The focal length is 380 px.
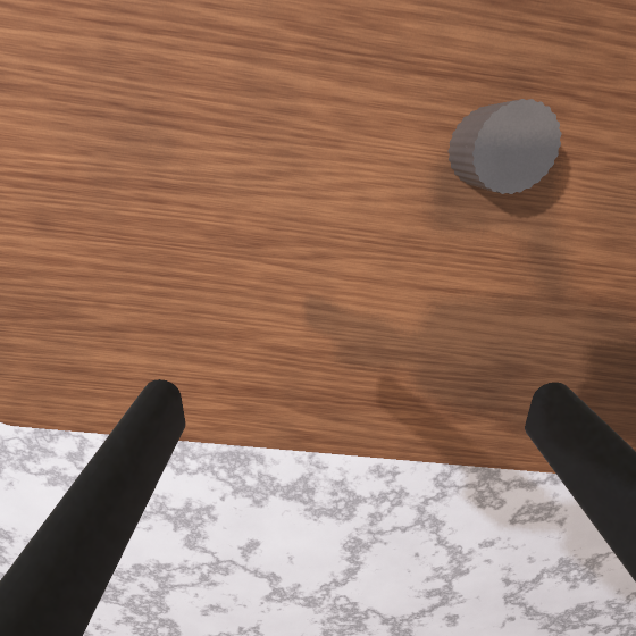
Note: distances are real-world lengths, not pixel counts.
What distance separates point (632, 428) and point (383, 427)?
0.559 feet

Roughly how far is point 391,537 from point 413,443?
10.3 centimetres

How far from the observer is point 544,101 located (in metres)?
0.177

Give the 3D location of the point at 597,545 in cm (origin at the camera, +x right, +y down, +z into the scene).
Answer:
(23.3, 18.9, 31.7)

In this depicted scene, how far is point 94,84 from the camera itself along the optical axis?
172 mm

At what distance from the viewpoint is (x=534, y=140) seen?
15.5 centimetres

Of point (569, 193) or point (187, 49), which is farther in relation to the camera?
point (569, 193)

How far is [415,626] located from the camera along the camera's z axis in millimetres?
365

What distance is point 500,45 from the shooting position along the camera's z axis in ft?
0.549

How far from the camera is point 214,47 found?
0.546 ft

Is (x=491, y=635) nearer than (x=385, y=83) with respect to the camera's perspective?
No

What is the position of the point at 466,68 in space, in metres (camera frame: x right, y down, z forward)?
(0.066, -0.112, 0.171)

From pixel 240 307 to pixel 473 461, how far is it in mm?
196

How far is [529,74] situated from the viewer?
17.2 centimetres

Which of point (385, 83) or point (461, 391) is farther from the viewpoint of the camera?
point (461, 391)

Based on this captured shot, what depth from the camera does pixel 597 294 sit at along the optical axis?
218 mm

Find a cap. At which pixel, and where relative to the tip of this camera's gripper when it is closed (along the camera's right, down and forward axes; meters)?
[505,145], offset (0.066, -0.095, 0.050)

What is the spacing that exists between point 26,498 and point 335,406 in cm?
24.5
